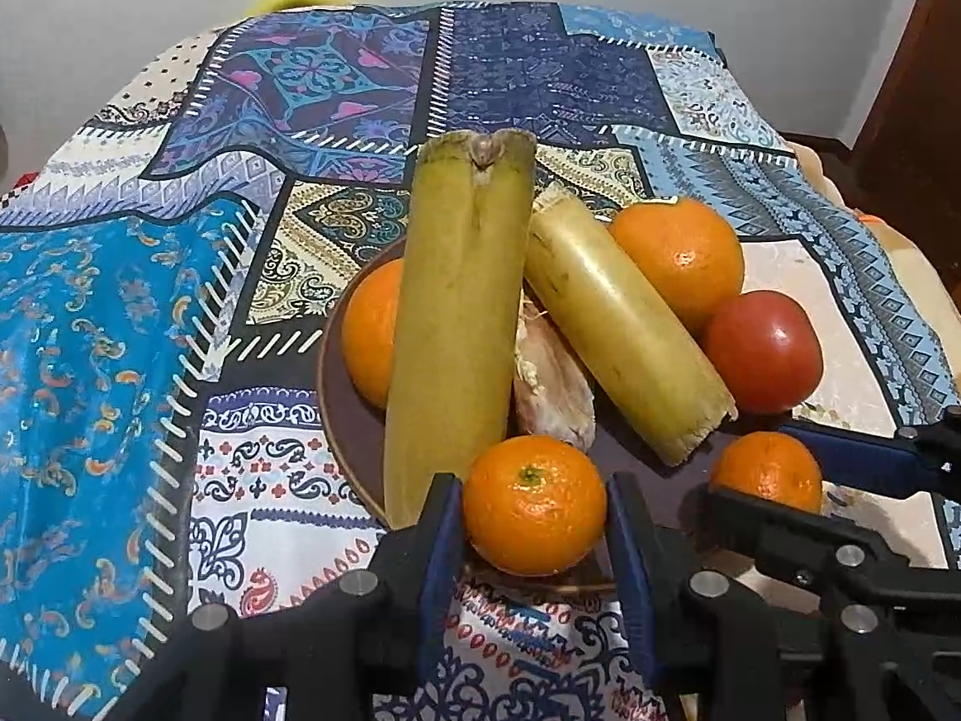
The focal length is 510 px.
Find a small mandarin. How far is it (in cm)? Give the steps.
Position in the image: (534, 505)
Endpoints: (464, 506), (607, 506)
Size in pixels = 607 - 464 = 143 px
True size ≈ 3.1 cm
Depth = focal length * true size / size in pixels = 510 * 3.1 / 143 = 11.1 cm
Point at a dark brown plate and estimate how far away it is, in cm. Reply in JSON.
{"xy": [338, 404], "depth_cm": 17.1}
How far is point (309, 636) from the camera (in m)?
0.06
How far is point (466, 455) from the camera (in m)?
0.13
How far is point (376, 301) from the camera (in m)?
0.16
